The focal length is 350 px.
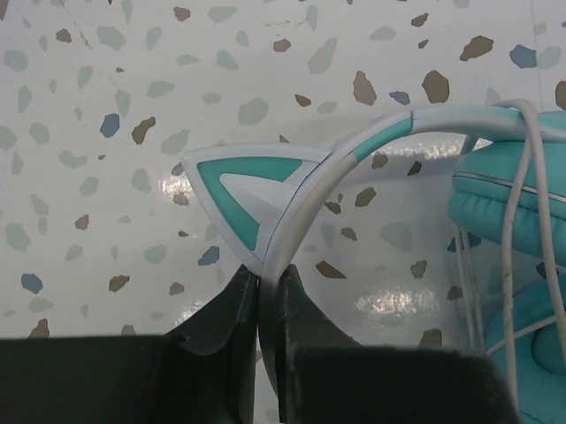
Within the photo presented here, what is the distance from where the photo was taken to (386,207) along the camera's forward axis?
0.198 m

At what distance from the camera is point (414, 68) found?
0.196 metres

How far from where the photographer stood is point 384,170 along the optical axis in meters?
0.198

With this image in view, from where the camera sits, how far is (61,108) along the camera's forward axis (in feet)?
0.716

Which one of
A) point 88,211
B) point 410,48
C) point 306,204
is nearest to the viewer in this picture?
point 306,204

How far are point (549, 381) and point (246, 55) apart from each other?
0.223 metres

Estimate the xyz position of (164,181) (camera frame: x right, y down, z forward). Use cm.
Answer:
(-7.6, -2.1, 21.1)

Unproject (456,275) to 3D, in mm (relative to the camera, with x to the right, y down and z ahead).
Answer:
(95, 34, 194)

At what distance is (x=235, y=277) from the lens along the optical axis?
0.120 metres

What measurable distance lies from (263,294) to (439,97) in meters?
0.152

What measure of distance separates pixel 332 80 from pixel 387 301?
132mm

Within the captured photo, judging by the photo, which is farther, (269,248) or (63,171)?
(63,171)

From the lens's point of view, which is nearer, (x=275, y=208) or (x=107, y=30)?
(x=275, y=208)

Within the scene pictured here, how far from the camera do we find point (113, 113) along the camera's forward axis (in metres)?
0.215

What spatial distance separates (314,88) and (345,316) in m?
0.135

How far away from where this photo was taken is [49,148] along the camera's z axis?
0.219 meters

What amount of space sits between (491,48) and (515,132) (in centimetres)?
10.4

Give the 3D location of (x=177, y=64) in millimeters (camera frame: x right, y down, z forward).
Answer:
(-68, -92, 210)

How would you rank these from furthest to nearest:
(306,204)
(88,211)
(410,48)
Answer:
(88,211) > (410,48) > (306,204)

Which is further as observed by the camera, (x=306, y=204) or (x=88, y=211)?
(x=88, y=211)

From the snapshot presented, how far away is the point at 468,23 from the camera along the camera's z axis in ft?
0.633

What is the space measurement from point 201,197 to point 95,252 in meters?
0.135

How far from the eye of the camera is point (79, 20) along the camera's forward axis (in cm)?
21.7
